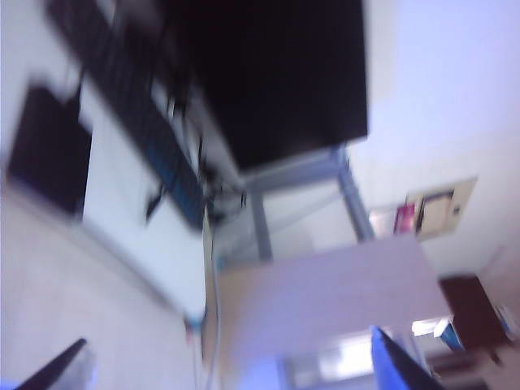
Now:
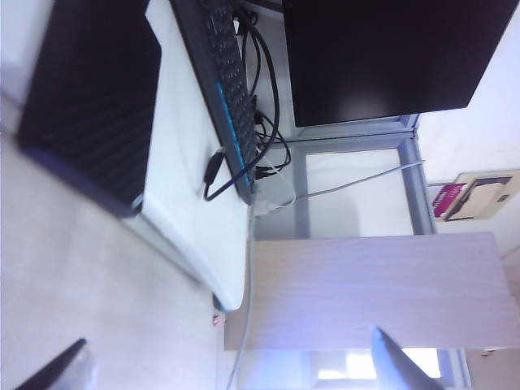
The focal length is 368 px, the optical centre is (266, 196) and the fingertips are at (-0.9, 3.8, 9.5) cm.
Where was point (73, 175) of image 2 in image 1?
[34, 191]
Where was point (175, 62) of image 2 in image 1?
[109, 135]
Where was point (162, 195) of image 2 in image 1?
[103, 215]
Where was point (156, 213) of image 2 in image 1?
[97, 227]
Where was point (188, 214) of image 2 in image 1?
[131, 231]
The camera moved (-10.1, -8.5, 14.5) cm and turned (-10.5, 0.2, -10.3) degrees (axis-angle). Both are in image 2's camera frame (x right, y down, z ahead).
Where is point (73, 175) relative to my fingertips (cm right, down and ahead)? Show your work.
Same point in image 1: (34, 191)
Lens distortion: small
Without the rotation = (34, 191) rotated by (10.5, -0.2, 10.3) degrees = (36, 79)
Disparity in y = 79 - 175 = -96 px
Pixels from centre = 79 - 196 = -117 px
Depth = (focal length * move down - pixels from centre * move ahead) / disparity = (368 * (-8.5) - (-117) * 14.5) / (-96) = (-3128 - (-1696.5)) / (-96) = -1431.5 / (-96) = 14.9 cm
Right of the camera = (x - centre x) * depth / focal length = (73 - 266) * 14.9 / 368 = -7.8 cm
Down from the camera = (y - centre y) * depth / focal length = (175 - 196) * 14.9 / 368 = -0.9 cm
From the fingertips = (right, down, depth) - fingertips = (-7.8, -0.9, 14.9) - (-0.9, 3.8, 9.5) = (-6.9, -4.7, 5.4) cm
Between the fingers? no
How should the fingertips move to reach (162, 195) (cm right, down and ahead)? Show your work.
Same point in image 1: (103, 215)
Lens distortion: small
Without the rotation = (103, 215) rotated by (10.5, -0.2, 10.3) degrees = (104, 117)
Disparity in y = 117 - 195 = -78 px
Pixels from centre = 117 - 196 = -79 px
Depth = (focal length * move down - pixels from centre * move ahead) / disparity = (368 * (-8.5) - (-79) * 14.5) / (-78) = (-3128 - (-1145.5)) / (-78) = -1982.5 / (-78) = 25.4 cm
Right of the camera = (x - centre x) * depth / focal length = (162 - 266) * 25.4 / 368 = -7.2 cm
Down from the camera = (y - centre y) * depth / focal length = (195 - 196) * 25.4 / 368 = -0.1 cm
From the fingertips = (right, down, depth) - fingertips = (-7.2, -0.1, 25.4) - (-0.9, 3.8, 9.5) = (-6.3, -3.9, 15.9) cm
Between the fingers? no
